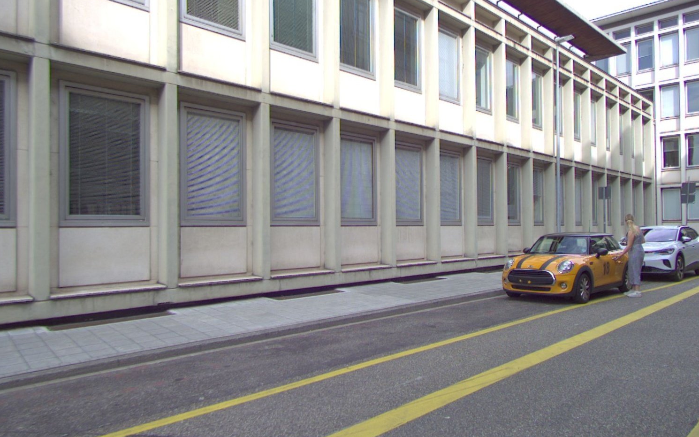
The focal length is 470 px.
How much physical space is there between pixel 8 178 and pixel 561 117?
1996 centimetres

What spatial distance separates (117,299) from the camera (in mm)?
7498

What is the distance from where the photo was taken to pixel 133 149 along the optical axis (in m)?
8.05

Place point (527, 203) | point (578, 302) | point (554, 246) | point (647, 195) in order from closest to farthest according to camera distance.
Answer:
1. point (578, 302)
2. point (554, 246)
3. point (527, 203)
4. point (647, 195)

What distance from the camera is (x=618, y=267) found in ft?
35.1

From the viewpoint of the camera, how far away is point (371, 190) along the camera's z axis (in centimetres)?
1211

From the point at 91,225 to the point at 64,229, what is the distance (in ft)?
1.24

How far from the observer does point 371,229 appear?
12.0 meters

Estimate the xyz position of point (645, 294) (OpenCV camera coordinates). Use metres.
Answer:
(6.61, 1.63, 10.51)

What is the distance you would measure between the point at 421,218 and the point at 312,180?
3.98 metres

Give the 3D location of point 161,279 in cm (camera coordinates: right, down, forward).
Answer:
(-335, 106, 825)

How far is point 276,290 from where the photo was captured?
32.1 ft

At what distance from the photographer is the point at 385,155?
12216 millimetres

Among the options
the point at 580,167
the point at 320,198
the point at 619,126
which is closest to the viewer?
the point at 320,198

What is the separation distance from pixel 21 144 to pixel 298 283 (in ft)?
17.9

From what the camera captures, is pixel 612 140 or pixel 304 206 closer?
pixel 304 206

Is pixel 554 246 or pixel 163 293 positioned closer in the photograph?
pixel 163 293

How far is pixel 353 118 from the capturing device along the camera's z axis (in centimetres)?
1121

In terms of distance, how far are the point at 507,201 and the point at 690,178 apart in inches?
816

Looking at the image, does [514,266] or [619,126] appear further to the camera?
[619,126]

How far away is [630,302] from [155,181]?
30.7ft

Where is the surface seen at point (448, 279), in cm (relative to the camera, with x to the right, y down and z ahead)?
(261, 156, 1238)

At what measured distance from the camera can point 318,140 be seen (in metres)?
10.9
